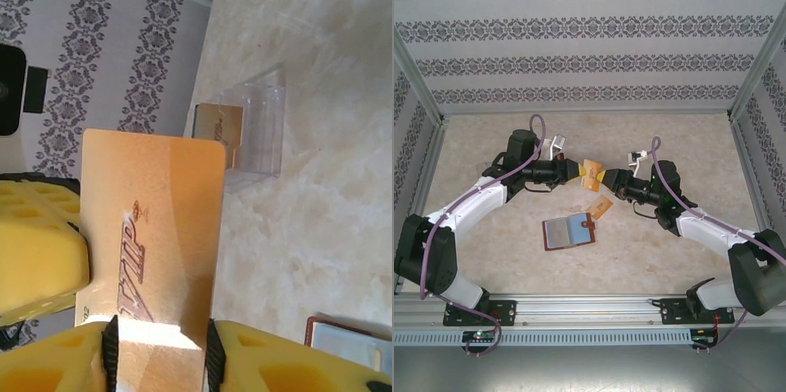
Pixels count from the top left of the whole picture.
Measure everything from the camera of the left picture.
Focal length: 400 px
Does the hand have to go higher or lower in its camera image to point at the card seen at (154, 236)? -> up
Along the direction of approach, how far does the card seen at (154, 236) lie ahead of the tips? -> 1.8 centimeters
